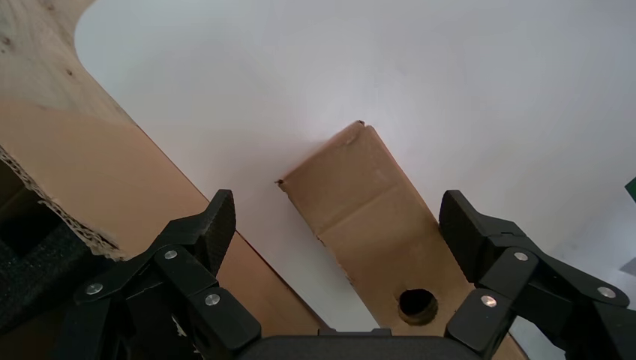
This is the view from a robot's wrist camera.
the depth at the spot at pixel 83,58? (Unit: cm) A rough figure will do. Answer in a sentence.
Seen from the camera, the spot at pixel 83,58 lies at a depth of 35 cm.

